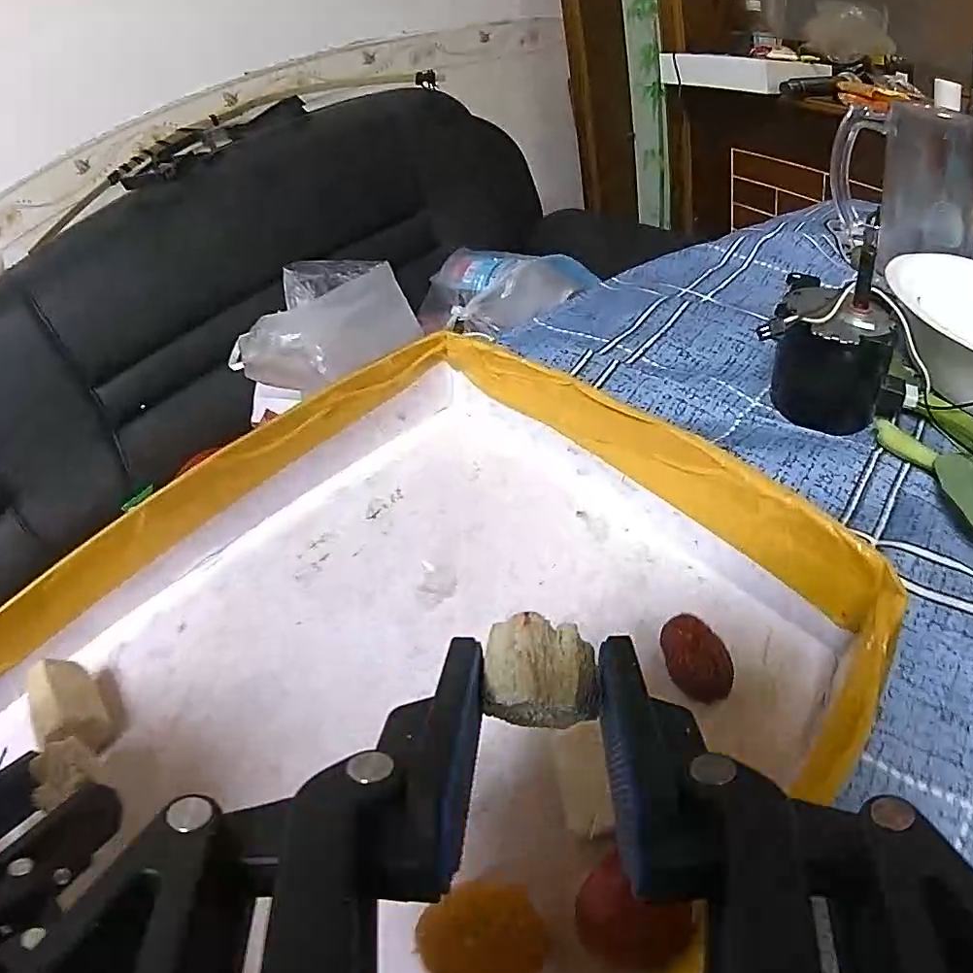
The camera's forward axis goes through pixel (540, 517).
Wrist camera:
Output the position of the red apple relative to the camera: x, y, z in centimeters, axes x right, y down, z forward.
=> (2.3, 9.7, 11.5)
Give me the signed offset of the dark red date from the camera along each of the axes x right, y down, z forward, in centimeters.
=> (4.9, 4.5, 17.5)
